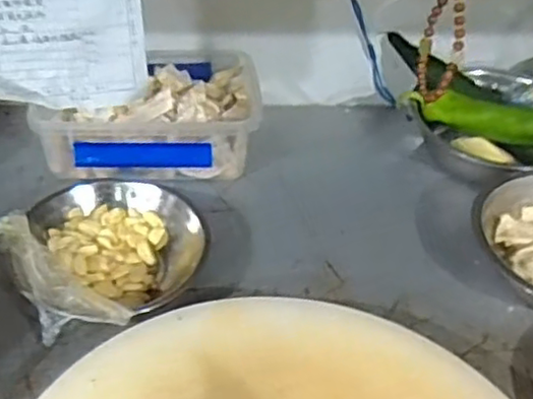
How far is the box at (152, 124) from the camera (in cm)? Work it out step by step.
Edges: (27, 115), (262, 115)
Actual size ≈ 28.1 cm
Apparent size = 262 − 27 = 235 px
Focal length ≈ 670 px
Depth = focal length × actual size / apparent size = 670 × 28.1 / 235 = 80.1 cm
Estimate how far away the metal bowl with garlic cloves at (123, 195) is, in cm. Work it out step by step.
Edges: (45, 197), (177, 295)
Actual size ≈ 16.5 cm
Apparent size = √((177 − 45)² + (295 − 197)²) = 164 px
Depth = focal length × actual size / apparent size = 670 × 16.5 / 164 = 67.4 cm
